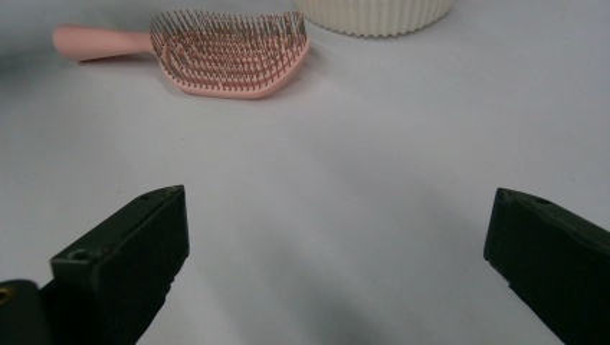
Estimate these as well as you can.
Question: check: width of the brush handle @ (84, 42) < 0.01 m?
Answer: No

